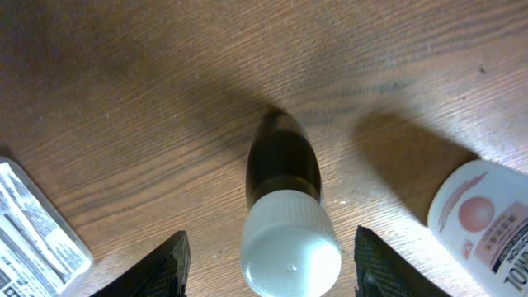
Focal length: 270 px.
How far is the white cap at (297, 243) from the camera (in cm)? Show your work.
True size: about 2.7 cm
Edges: (242, 243), (337, 243)
Size in the image = 337 - 242 = 95 px
Depth = focal length * true size / size in the image = 270 * 2.7 / 95 = 7.7 cm
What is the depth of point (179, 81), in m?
0.174
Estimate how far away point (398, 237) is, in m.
0.199
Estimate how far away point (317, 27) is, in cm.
16.1
